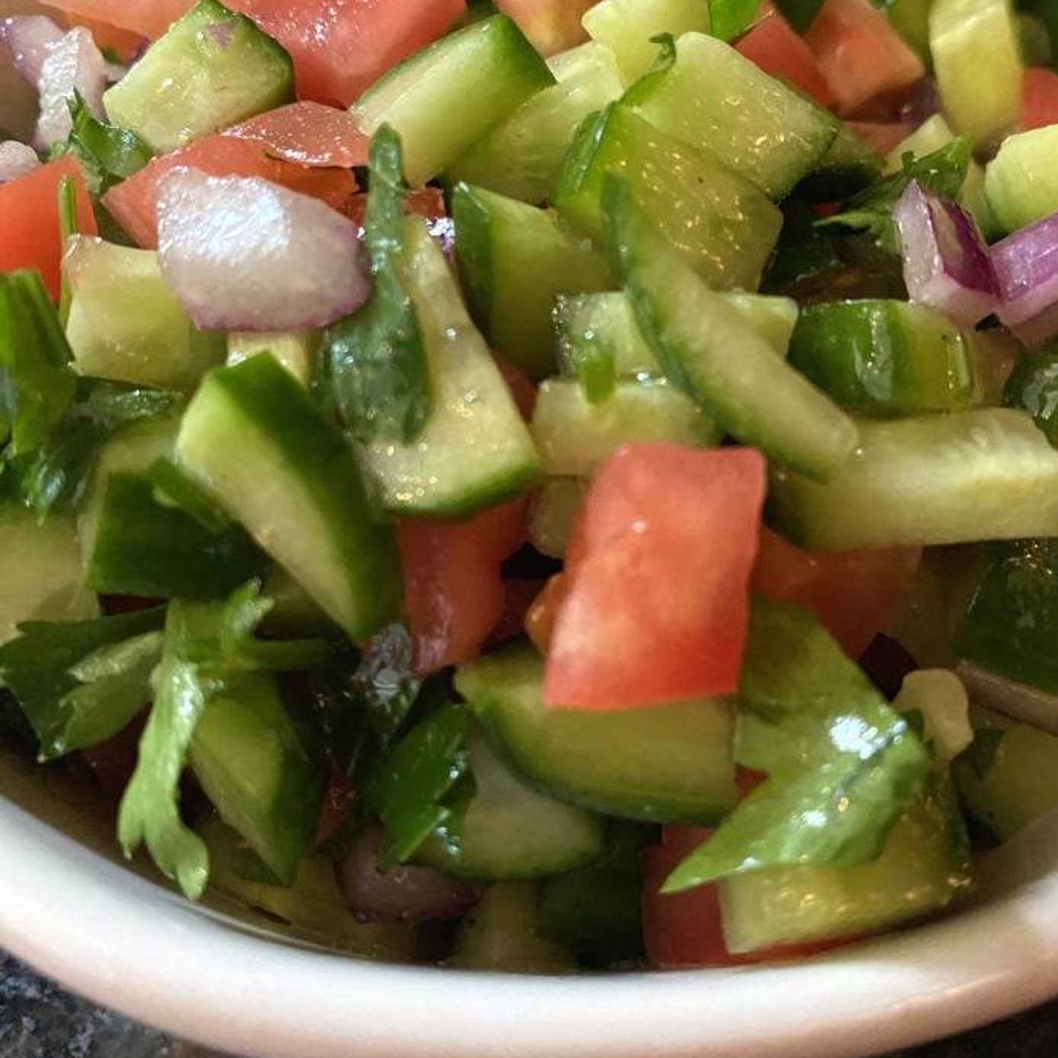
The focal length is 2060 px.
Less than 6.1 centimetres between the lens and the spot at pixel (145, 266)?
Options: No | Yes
No
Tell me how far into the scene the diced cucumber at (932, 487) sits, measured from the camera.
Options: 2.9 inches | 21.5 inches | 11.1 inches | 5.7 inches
5.7 inches
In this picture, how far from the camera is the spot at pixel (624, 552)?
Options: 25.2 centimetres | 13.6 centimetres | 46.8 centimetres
13.6 centimetres
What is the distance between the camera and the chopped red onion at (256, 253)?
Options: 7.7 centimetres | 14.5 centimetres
14.5 centimetres
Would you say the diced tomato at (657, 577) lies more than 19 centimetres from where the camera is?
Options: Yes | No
No
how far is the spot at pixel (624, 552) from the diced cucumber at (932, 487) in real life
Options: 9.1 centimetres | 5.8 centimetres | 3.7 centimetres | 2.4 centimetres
2.4 centimetres
